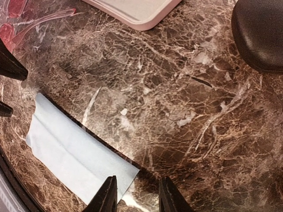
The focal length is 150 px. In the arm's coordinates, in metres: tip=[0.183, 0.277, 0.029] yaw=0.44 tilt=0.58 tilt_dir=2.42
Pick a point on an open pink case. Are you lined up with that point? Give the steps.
Open pink case: pixel (132, 11)
Where the gripper would land: (144, 173)
Gap right in the image: about -0.008 m
Gap up in the image: about 0.143 m
Image right, in the arm's axes = (cos(yaw), sin(yaw)) = (cos(0.44), sin(0.44)) = (0.905, 0.426)
Image up, in the arm's axes = (-sin(yaw), cos(yaw)) = (-0.426, 0.905)
Move = gap right * image right + gap up * image up = -0.008 * (0.905, 0.426) + 0.143 * (-0.426, 0.905) = (-0.068, 0.126) m
New position = tip + move = (0.183, 0.277) + (-0.068, 0.126) = (0.115, 0.403) m
Distance to move = sqrt((-0.068)^2 + 0.126^2) = 0.143 m
Lined up (within 0.02 m)? 0.143 >= 0.02, so no
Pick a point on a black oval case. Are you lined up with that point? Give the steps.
Black oval case: pixel (260, 35)
Where the gripper would land: (144, 173)
Gap right in the image: about 0.086 m
Gap up in the image: about 0.094 m
Image right, in the arm's axes = (cos(yaw), sin(yaw)) = (cos(0.44), sin(0.44)) = (0.905, 0.426)
Image up, in the arm's axes = (-sin(yaw), cos(yaw)) = (-0.426, 0.905)
Move = gap right * image right + gap up * image up = 0.086 * (0.905, 0.426) + 0.094 * (-0.426, 0.905) = (0.038, 0.122) m
New position = tip + move = (0.183, 0.277) + (0.038, 0.122) = (0.221, 0.399) m
Distance to move = sqrt(0.038^2 + 0.122^2) = 0.128 m
Lined up (within 0.02 m)? 0.128 >= 0.02, so no
